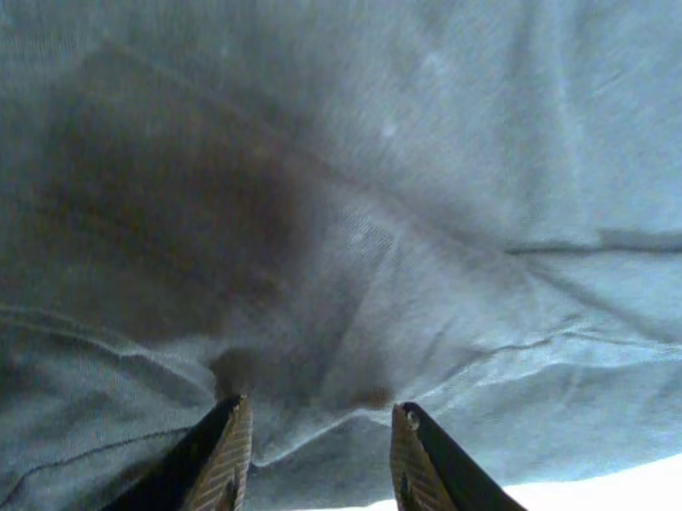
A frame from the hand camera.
1. What is the Euclidean distance from the gripper fingertips to the grey garment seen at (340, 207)? (in inches) Round it. Just the number.
2
